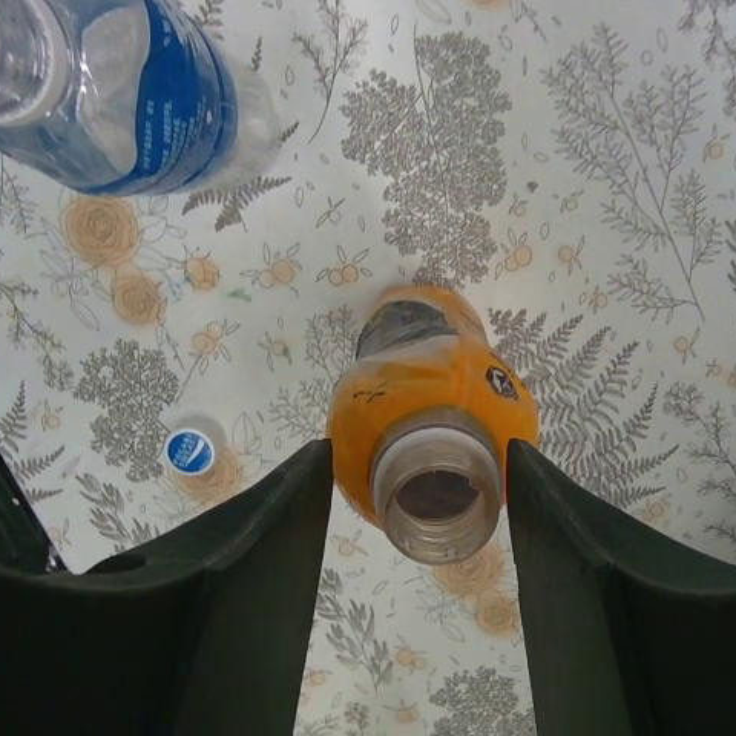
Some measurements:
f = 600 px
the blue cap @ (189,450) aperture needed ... 28 mm
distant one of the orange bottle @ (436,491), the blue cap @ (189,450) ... the blue cap
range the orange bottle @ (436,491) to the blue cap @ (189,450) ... 241 mm
